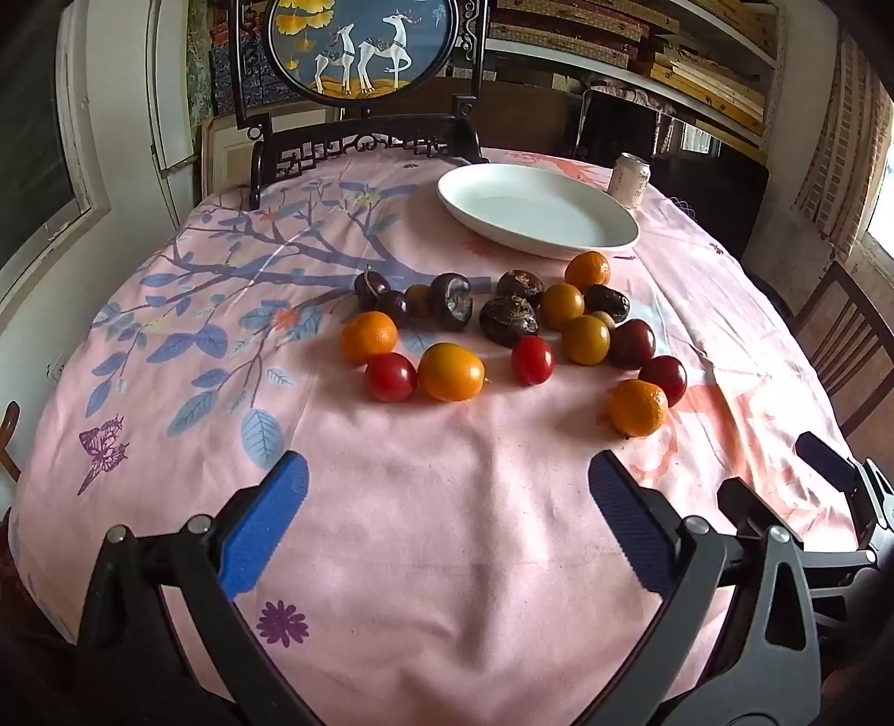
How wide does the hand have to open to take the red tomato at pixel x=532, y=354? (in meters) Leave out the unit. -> 0.03
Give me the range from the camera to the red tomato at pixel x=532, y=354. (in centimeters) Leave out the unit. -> 22
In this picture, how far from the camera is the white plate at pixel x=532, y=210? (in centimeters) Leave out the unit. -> 41
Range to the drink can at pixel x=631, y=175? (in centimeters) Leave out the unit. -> 45
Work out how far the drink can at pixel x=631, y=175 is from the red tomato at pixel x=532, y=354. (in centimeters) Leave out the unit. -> 45
